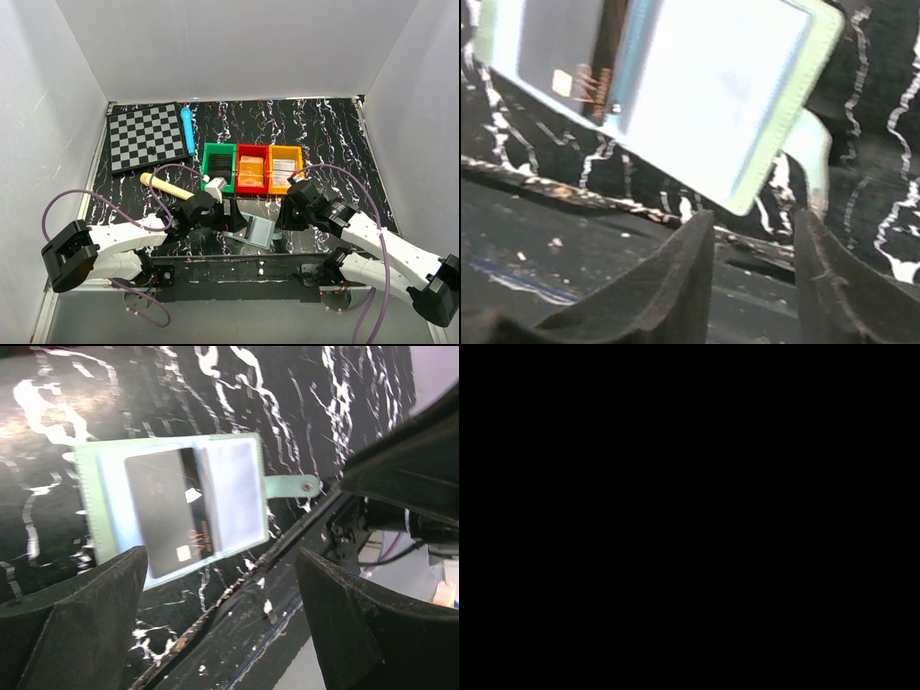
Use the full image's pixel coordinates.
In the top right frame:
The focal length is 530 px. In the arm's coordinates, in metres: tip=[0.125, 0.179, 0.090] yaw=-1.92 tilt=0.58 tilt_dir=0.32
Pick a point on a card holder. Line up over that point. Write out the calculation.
Card holder: pixel (717, 82)
Spot straight below the gripper: (829, 130)
Error right in the image ≈ -0.043 m
Error up in the image ≈ 0.018 m
Image right, in the arm's axes = (cos(yaw), sin(yaw)) = (cos(-1.92), sin(-1.92)) = (-0.342, -0.940)
Image up, in the arm's axes = (-sin(yaw), cos(yaw)) = (0.940, -0.342)
Move = error right × image right + error up × image up = -0.043 × (-0.342, -0.940) + 0.018 × (0.940, -0.342) = (0.032, 0.034) m
Goal = tip + move = (0.125, 0.179) + (0.032, 0.034) = (0.157, 0.213) m
Distance to move = √(0.032² + 0.034²) = 0.047 m
Already lined up (within 0.02 m)? 0.047 ≥ 0.02, so no
